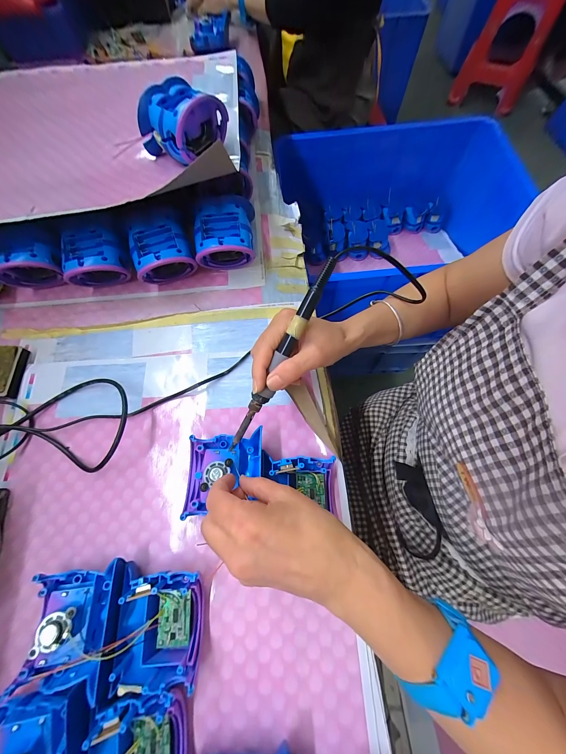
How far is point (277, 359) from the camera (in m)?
0.23
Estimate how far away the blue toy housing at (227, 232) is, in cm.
37.0
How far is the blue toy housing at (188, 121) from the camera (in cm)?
33.6
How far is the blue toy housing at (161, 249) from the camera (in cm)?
36.4
